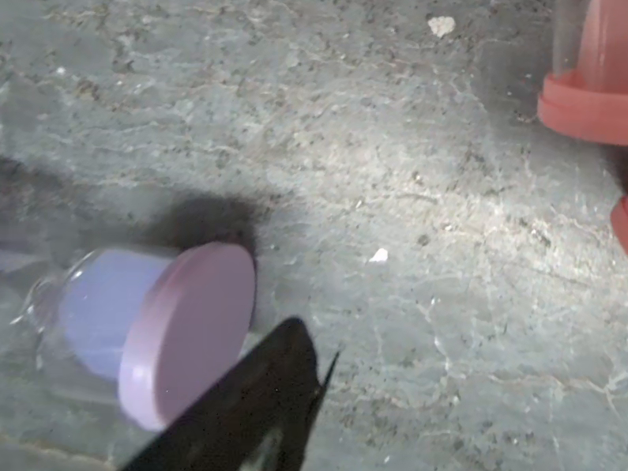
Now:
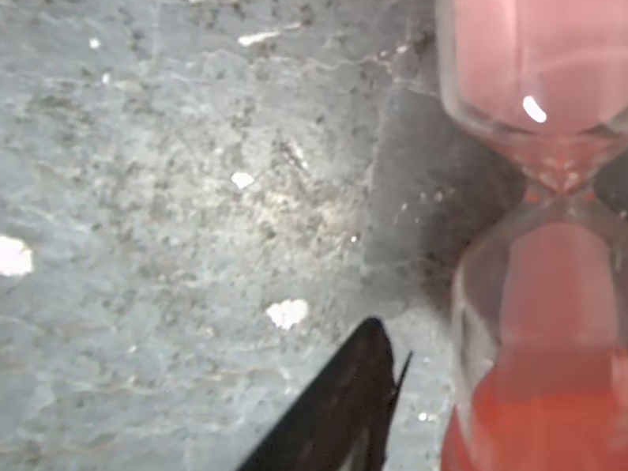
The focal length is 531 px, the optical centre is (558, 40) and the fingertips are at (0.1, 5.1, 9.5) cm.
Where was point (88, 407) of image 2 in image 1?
[315, 72]
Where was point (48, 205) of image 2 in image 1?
out of view
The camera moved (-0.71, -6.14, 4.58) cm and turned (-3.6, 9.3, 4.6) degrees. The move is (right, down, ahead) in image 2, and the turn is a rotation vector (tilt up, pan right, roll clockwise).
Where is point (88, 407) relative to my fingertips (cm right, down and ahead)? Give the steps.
In image 1: (315, 72)
Lens distortion: small
With the camera's turn undone = (315, 72) rotated by (3.6, -9.3, -4.6) degrees = (205, 65)
Shift in y = 65 - 407 = -342 px
Pixels from centre = 65 - 40 = 25 px
Depth = (focal length * move down - pixels from centre * move ahead) / shift = (531 * (-6.14) - 25 * 4.58) / (-342) = (-3260.34 - 114.5) / (-342) = -3374.84 / (-342) = 9.9 cm
Right of the camera ~ -8.7 cm
Down from the camera ~ 6.4 cm
Offset = (right, down, depth) - fingertips = (-8.7, 6.4, 9.9) - (0.1, 5.1, 9.5) = (-8.8, 1.3, 0.4) cm
Would the fingertips close on that exact spot? no
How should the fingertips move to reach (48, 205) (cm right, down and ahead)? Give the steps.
In image 1: out of view, so can't triangulate
Estimated depth ~ 9.8 cm
Right of the camera = (x - centre x) * depth / focal length = (48 - 558) * 9.8 / 531 = -9.4 cm
Down from the camera = (y - centre y) * depth / focal length = (205 - 40) * 9.8 / 531 = 3.0 cm
Offset = (right, down, depth) - fingertips = (-9.4, 3.0, 9.8) - (0.1, 5.1, 9.5) = (-9.5, -2.1, 0.3) cm
Would the fingertips close on that exact spot? no
